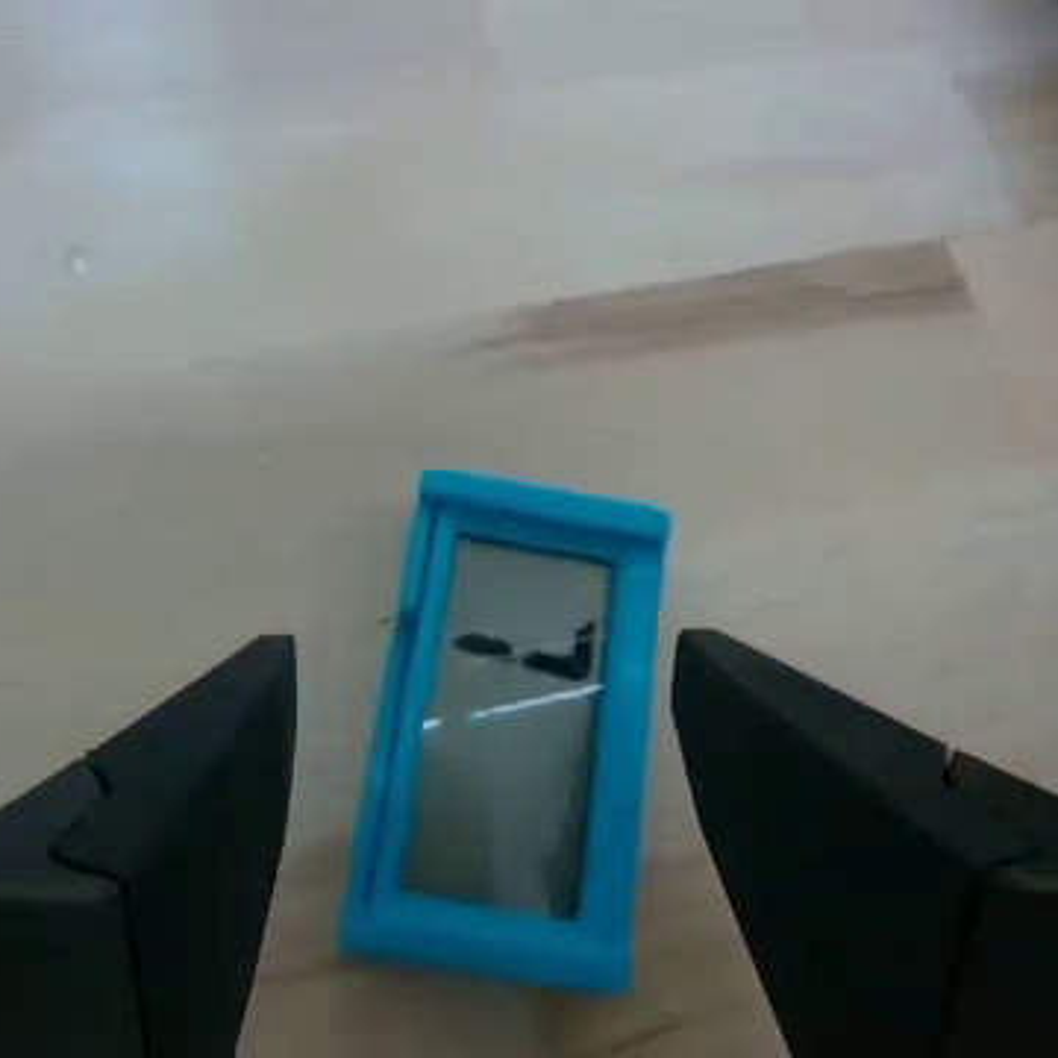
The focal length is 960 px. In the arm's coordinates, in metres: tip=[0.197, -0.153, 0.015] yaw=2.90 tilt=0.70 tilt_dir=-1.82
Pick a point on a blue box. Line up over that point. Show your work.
Blue box: pixel (509, 730)
Spot straight below the gripper: (493, 727)
Gap right in the picture ≈ 0.002 m
Gap up in the picture ≈ 0.000 m
Picture right, in the arm's axes = (cos(yaw), sin(yaw)) = (cos(2.90), sin(2.90)) = (-0.971, 0.239)
Picture up, in the arm's axes = (-sin(yaw), cos(yaw)) = (-0.239, -0.971)
Move = gap right × picture right + gap up × picture up = 0.002 × (-0.971, 0.239) + 0.000 × (-0.239, -0.971) = (-0.002, 0.000) m
Goal = tip + move = (0.197, -0.153) + (-0.002, 0.000) = (0.195, -0.153) m
Distance to move = √((-0.002)² + 0.000²) = 0.002 m
Lined up before the move (within 0.02 m)? 0.002 < 0.02, so yes
